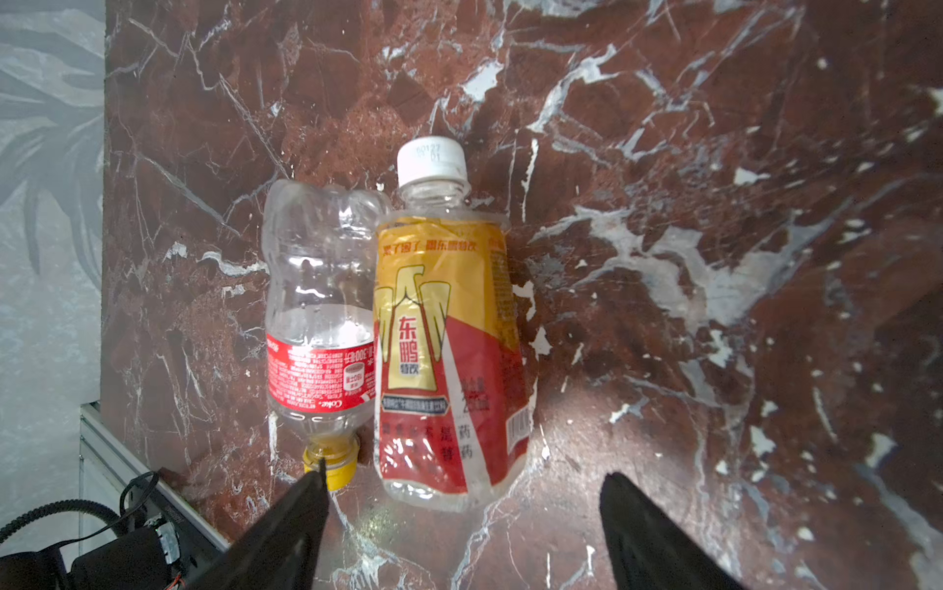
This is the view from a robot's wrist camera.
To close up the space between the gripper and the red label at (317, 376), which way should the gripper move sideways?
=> left
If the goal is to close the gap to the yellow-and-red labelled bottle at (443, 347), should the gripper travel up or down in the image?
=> up
